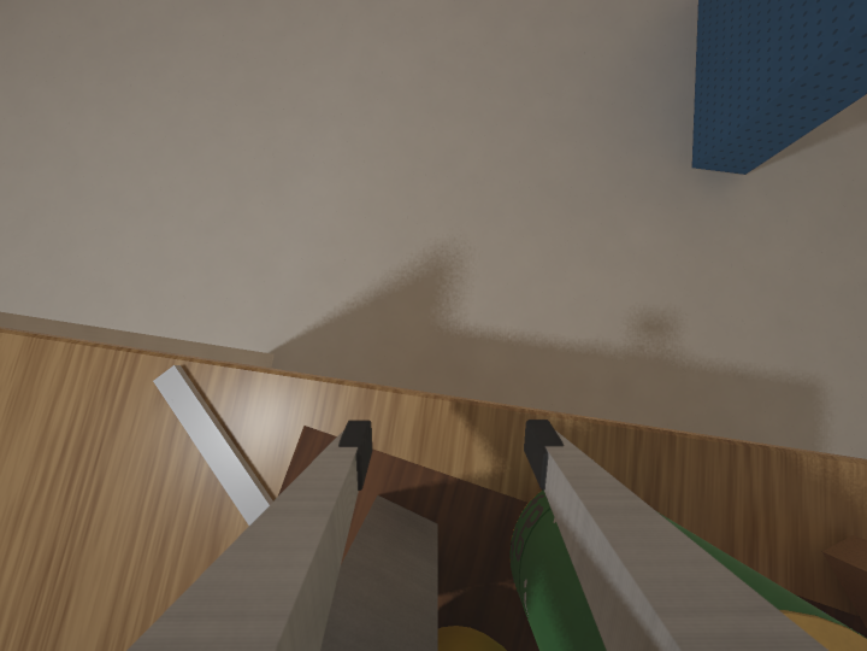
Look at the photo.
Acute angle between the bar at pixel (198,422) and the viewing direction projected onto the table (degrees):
35
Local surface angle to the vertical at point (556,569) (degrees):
0
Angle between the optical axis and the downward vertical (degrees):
9
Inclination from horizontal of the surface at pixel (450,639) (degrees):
85
